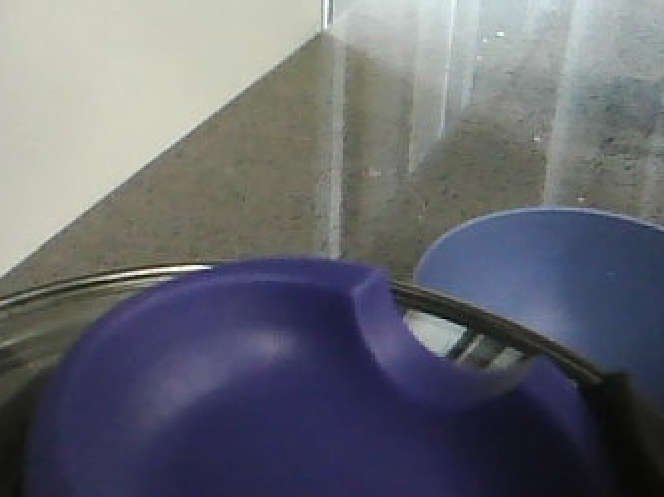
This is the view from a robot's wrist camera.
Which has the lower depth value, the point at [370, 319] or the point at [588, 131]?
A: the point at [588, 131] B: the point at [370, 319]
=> B
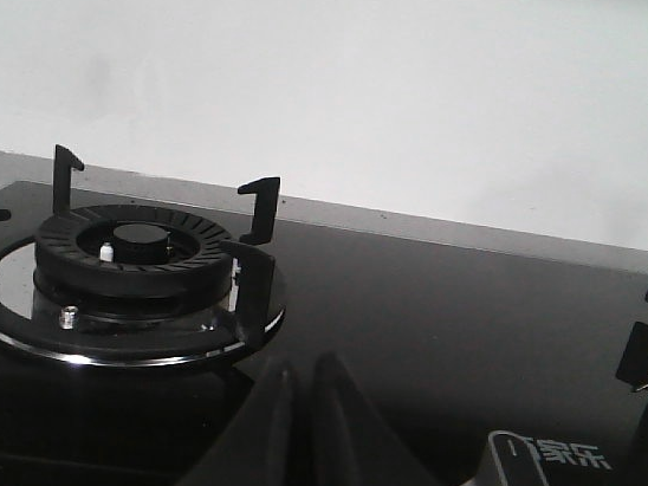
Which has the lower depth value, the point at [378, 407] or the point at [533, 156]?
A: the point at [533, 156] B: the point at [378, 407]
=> B
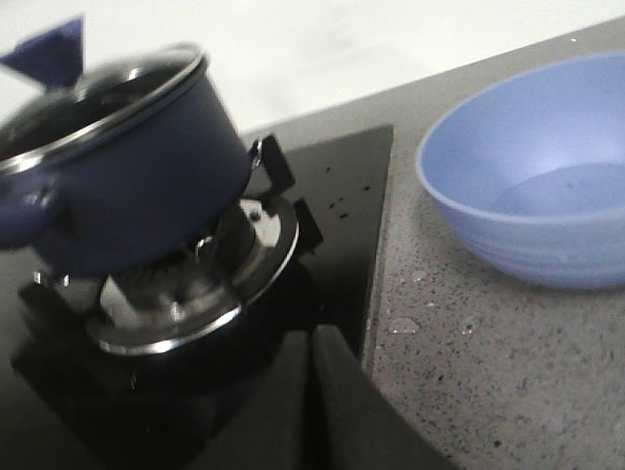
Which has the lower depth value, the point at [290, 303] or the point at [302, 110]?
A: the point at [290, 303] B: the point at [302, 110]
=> A
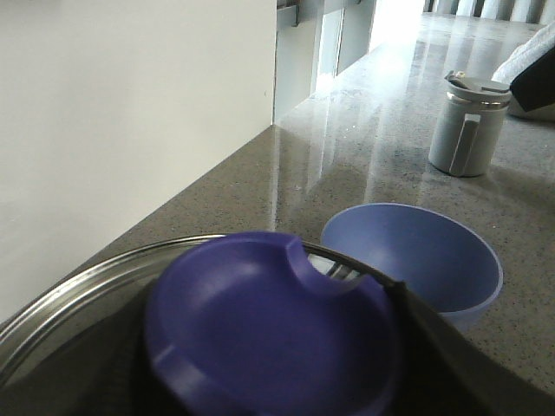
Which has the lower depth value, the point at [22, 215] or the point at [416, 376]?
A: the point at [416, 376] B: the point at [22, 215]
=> A
